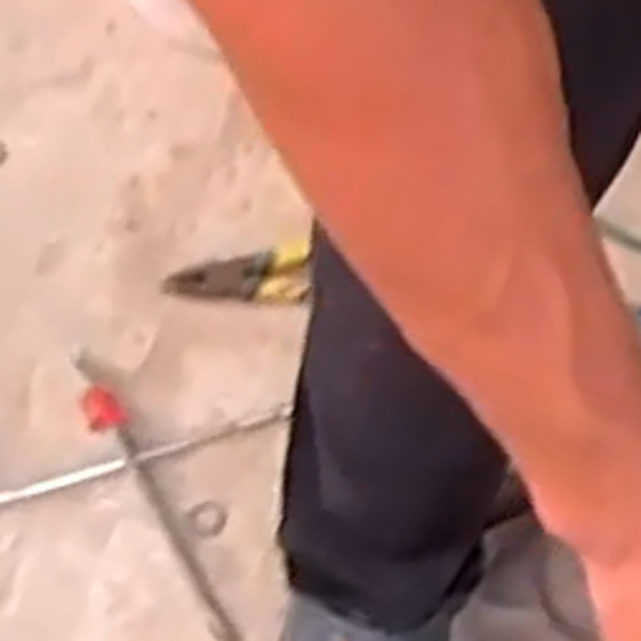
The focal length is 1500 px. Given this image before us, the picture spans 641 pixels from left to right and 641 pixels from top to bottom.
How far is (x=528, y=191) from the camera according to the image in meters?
0.407

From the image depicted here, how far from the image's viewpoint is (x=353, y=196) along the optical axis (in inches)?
15.33

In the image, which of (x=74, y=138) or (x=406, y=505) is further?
(x=74, y=138)

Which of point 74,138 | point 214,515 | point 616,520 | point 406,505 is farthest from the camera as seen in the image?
point 74,138

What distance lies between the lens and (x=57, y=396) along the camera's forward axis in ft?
3.892

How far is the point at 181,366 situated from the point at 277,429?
98 millimetres

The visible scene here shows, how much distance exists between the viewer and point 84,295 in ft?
4.034

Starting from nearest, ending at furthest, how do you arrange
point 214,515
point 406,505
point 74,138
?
point 406,505
point 214,515
point 74,138

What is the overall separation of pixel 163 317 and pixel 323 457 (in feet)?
1.315

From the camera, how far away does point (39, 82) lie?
52.90 inches

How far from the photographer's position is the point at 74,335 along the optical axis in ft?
3.945

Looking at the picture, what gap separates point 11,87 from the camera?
1343mm

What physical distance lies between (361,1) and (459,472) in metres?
0.498

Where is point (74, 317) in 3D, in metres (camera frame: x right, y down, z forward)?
(-0.195, -0.001, 1.216)

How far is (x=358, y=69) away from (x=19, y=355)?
0.880 m

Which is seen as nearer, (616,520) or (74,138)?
(616,520)

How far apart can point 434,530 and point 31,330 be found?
0.503 metres

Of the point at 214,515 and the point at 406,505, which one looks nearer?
the point at 406,505

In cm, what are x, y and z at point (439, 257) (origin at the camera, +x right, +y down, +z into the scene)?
(3.3, -1.7, 40.9)

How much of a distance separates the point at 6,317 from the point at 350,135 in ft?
2.933

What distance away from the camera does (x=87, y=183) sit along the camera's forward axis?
4.205 ft

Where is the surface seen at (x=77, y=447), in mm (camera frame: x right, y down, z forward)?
(-185, 97, 1162)

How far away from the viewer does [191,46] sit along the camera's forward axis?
1.339 m
